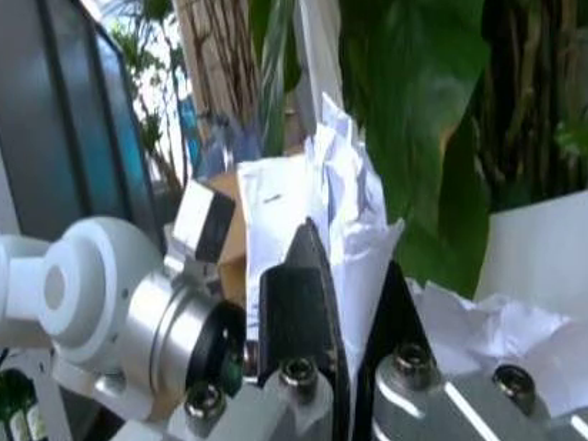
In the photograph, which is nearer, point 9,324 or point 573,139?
point 9,324

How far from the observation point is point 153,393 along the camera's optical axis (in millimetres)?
352

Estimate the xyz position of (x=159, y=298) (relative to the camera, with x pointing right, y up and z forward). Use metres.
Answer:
(-0.100, -0.044, 0.338)

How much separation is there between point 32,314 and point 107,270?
7.2 centimetres

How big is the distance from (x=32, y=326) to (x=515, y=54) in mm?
561

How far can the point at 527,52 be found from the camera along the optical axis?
0.553 metres

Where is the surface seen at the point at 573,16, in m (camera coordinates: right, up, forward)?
(0.328, 0.180, 0.563)

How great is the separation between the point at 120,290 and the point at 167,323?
0.045 meters

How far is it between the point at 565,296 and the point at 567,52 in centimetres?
22.6

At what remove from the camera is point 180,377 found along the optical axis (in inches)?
13.29

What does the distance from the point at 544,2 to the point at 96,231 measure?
53.1 cm

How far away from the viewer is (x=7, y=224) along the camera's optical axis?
1.166 meters

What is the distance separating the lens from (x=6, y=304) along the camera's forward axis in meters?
0.368

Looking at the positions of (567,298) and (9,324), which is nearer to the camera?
(9,324)

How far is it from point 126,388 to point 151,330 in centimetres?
6.0

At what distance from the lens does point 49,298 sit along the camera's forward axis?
349 millimetres

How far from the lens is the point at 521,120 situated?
1.919ft

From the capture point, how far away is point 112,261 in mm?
350

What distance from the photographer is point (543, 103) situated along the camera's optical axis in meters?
0.578

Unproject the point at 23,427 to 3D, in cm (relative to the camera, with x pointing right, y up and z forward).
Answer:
(-75.9, -43.5, 123.8)
